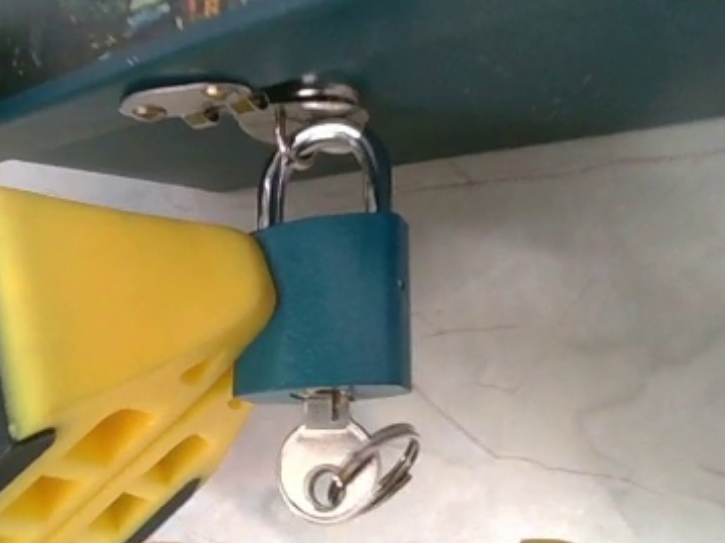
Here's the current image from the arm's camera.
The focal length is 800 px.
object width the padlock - 1.9 centimetres.
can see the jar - 0.
